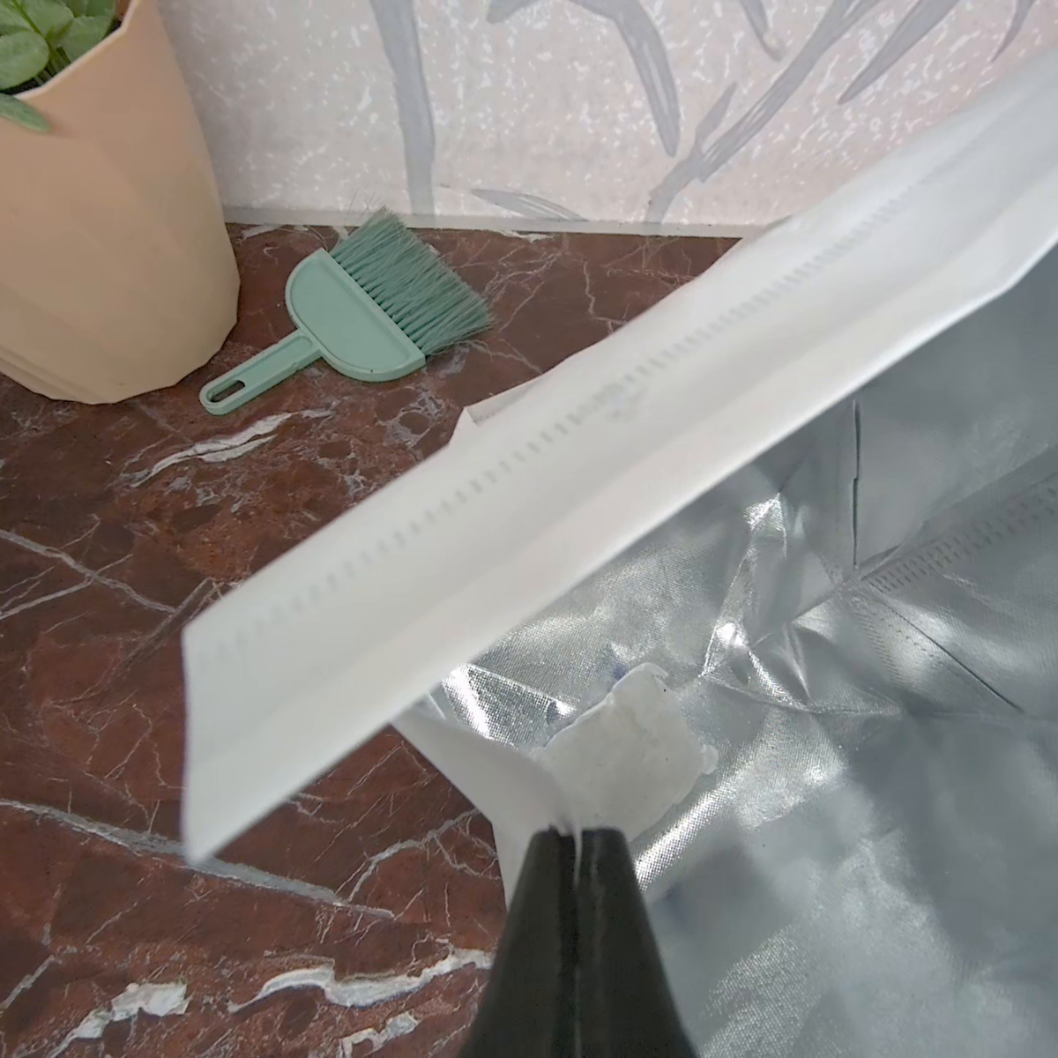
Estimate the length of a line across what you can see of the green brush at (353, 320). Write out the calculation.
Physical size ≈ 18.9 cm
Opposite edges: (212, 412), (442, 263)
Apparent size = √((442 − 212)² + (412 − 263)²) = 274 px
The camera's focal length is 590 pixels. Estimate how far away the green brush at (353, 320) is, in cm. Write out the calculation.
Distance from the camera = focal length × physical size ÷ apparent size = 590 × 18.9 ÷ 274 = 40.7 cm
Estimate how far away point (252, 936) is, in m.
0.284
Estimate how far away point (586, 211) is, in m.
0.529
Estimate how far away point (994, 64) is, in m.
0.465
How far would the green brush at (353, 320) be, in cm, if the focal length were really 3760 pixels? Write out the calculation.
Distance from the camera = focal length × physical size ÷ apparent size = 3760 × 18.9 ÷ 274 = 259.4 cm
